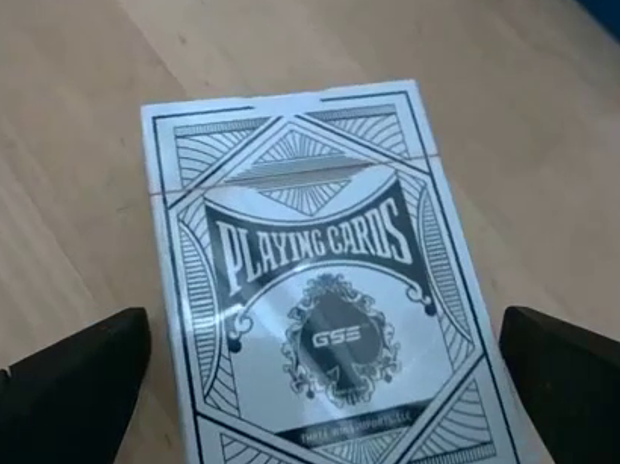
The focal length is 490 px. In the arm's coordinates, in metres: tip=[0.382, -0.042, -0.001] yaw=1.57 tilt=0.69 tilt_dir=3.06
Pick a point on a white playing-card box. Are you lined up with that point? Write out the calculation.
White playing-card box: pixel (318, 284)
Going straight down, the gripper lands at: (323, 324)
Offset right in the picture ≈ -0.004 m
Offset up in the picture ≈ 0.005 m
Picture right, in the arm's axes = (cos(yaw), sin(yaw)) = (cos(1.57), sin(1.57)) = (0.001, 1.000)
Picture up, in the arm's axes = (-sin(yaw), cos(yaw)) = (-1.000, 0.001)
Move = offset right × picture right + offset up × picture up = -0.004 × (0.001, 1.000) + 0.005 × (-1.000, 0.001) = (-0.005, -0.004) m
New position = tip + move = (0.382, -0.042) + (-0.005, -0.004) = (0.377, -0.046) m
Length of the move = √((-0.005)² + (-0.004)²) = 0.006 m
Lined up (within 0.02 m)? 0.006 < 0.02, so yes
